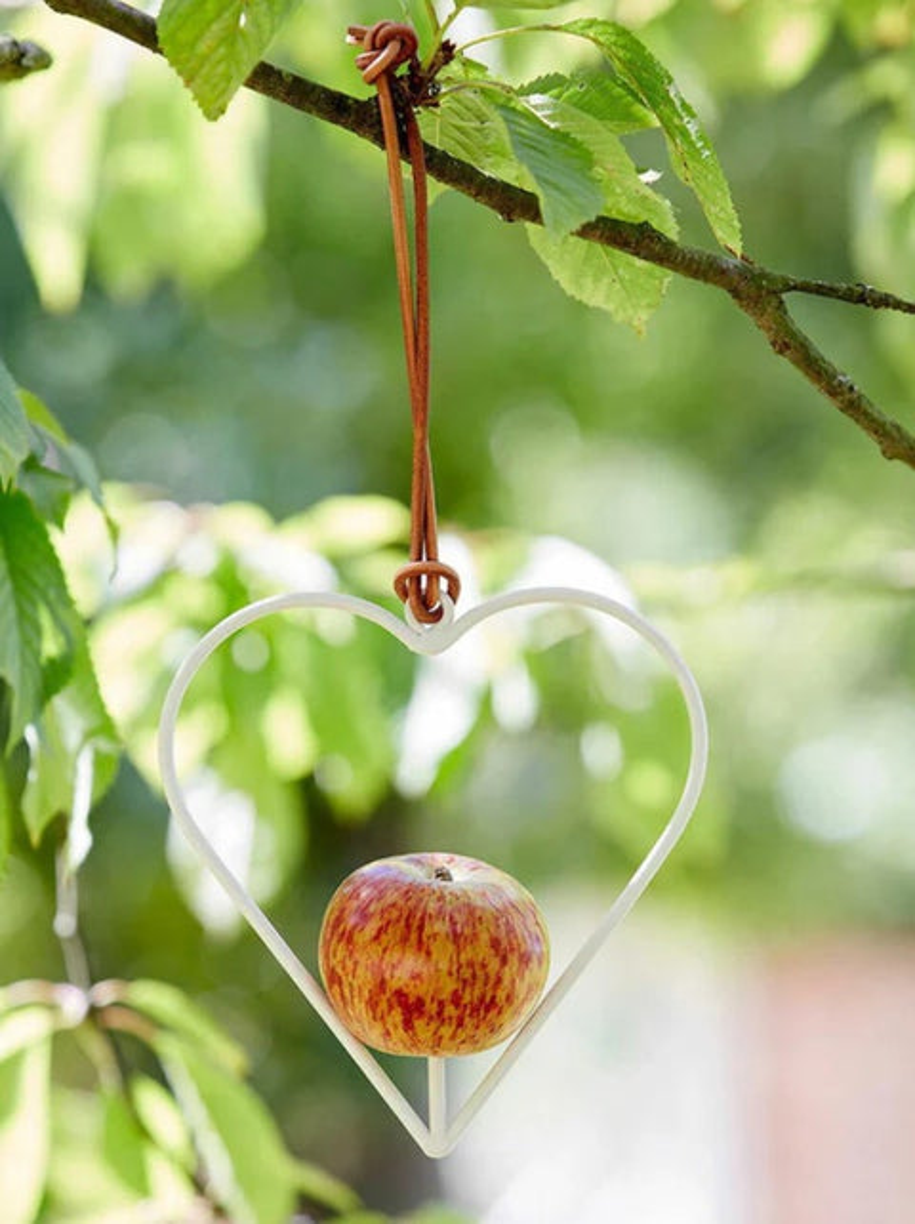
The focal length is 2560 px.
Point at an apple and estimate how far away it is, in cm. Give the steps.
Position in the image: (433, 954)
Endpoints: (321, 950), (548, 959)
Span in the image = sqrt((548 - 321)^2 + (959 - 950)^2) = 227 px
Actual span ≈ 7.0 cm
Distance from the camera = focal length * actual span / span in the image = 2560 * 7.0 / 227 = 78.9 cm
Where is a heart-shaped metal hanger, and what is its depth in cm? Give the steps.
Position in the image: (433, 645)
Endpoints: (433, 1156), (445, 595)
Span in the image = sqrt((445 - 433)^2 + (1156 - 595)^2) = 561 px
Actual span ≈ 17.4 cm
Distance from the camera = focal length * actual span / span in the image = 2560 * 17.4 / 561 = 79.4 cm
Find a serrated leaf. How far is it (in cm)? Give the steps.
Position in the image: (670, 119)
Endpoints: (595, 20), (740, 244)
Span in the image = sqrt((740 - 595)^2 + (244 - 20)^2) = 267 px
Actual span ≈ 7.9 cm
Distance from the camera = focal length * actual span / span in the image = 2560 * 7.9 / 267 = 75.7 cm
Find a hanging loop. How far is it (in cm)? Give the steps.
Position in the image: (416, 307)
Endpoints: (387, 21), (433, 622)
Span in the image = sqrt((433 - 387)^2 + (622 - 21)^2) = 603 px
Actual span ≈ 17.8 cm
Distance from the camera = focal length * actual span / span in the image = 2560 * 17.8 / 603 = 75.6 cm
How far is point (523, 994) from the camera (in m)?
0.796
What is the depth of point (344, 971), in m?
0.796
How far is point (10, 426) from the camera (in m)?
0.755
